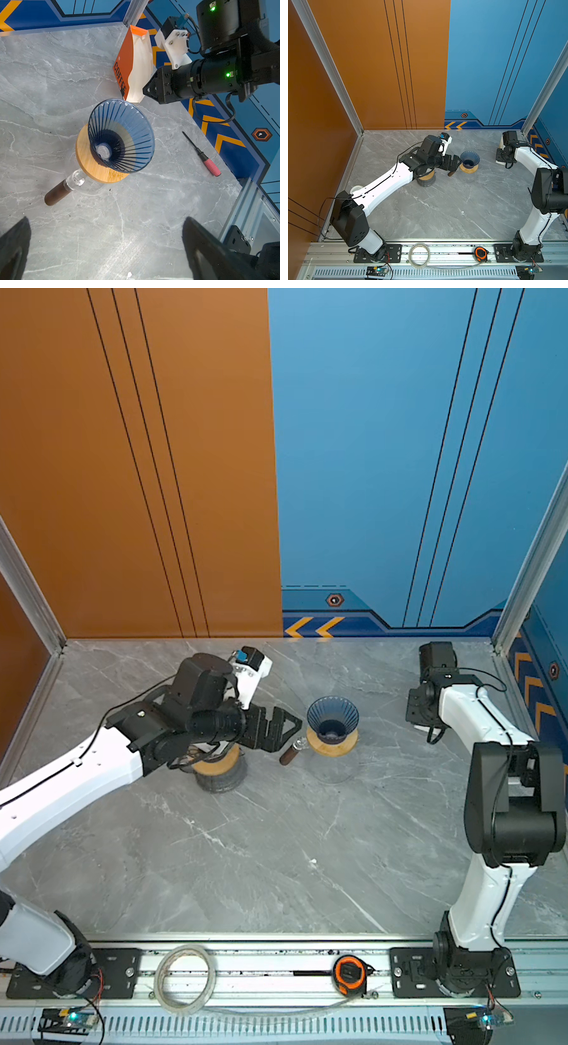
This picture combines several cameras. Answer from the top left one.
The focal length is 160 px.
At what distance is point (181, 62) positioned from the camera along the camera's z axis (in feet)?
1.069

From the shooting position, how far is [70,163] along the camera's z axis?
315 mm

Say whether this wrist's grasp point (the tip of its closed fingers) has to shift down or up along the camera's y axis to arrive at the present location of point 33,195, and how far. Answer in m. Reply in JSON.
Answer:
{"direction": "down", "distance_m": 0.047}

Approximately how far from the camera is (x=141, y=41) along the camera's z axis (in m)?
0.399

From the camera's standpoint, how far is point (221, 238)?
0.477m

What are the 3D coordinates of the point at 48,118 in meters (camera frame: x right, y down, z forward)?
(-0.208, -0.046, 0.320)

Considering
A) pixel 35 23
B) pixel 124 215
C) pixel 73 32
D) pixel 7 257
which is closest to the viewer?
pixel 7 257

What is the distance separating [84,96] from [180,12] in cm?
44.4

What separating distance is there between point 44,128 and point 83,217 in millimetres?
194

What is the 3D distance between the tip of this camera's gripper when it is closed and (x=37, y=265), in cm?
24.6

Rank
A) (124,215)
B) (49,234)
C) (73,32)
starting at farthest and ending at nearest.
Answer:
(73,32) → (124,215) → (49,234)

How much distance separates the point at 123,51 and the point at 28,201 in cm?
40.8

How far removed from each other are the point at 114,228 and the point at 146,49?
403 mm

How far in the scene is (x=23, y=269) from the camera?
0.244ft

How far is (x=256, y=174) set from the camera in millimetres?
648

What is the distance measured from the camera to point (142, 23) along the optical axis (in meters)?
0.652

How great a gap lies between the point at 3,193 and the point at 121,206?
23.1cm

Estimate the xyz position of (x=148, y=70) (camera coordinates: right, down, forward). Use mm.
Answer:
(18, -174, 432)

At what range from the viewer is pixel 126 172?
7.29 inches

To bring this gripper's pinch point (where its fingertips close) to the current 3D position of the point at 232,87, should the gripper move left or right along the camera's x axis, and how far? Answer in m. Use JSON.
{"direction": "right", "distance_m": 0.148}

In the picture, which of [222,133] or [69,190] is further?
[222,133]

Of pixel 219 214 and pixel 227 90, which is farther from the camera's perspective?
pixel 219 214

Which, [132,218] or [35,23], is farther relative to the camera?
[35,23]

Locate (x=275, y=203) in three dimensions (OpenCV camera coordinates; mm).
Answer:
(449, 202, 653)

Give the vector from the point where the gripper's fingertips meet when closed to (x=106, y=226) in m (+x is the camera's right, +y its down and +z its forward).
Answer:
(-0.049, 0.115, 0.222)

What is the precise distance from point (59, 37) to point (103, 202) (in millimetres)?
448

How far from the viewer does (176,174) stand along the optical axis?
47.3 centimetres
